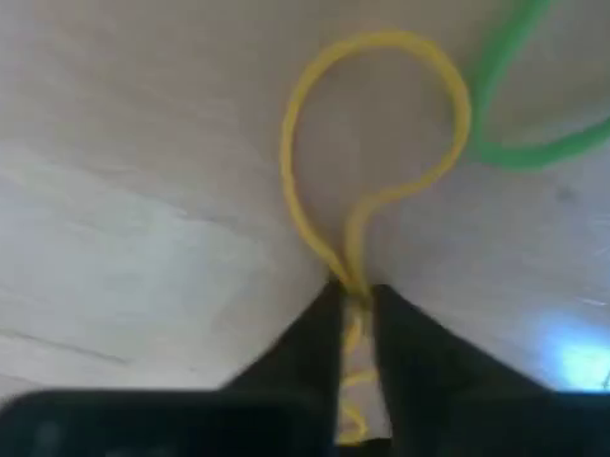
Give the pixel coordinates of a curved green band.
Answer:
(582, 140)

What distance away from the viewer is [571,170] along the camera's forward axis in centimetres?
7.6

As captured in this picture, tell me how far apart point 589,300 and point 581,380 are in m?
0.046

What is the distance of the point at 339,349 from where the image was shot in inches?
2.57

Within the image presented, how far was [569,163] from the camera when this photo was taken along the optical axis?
75mm

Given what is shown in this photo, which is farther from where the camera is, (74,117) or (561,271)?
(561,271)

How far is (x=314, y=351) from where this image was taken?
6.5cm

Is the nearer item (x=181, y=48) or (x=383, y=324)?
(x=181, y=48)

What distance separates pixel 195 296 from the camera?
10.2 centimetres

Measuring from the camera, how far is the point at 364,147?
7.3 centimetres

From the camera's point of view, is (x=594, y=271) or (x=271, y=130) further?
(x=594, y=271)

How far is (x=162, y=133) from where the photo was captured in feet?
0.234

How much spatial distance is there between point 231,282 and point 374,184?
0.042 m

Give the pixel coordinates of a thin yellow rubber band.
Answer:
(364,151)

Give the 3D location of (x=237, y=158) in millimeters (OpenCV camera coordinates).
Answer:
(-12, -13, 75)

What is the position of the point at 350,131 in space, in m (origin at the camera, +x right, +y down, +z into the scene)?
(0.008, -0.017, 0.071)

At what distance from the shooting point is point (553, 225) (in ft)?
0.280

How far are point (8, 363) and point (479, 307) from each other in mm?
136
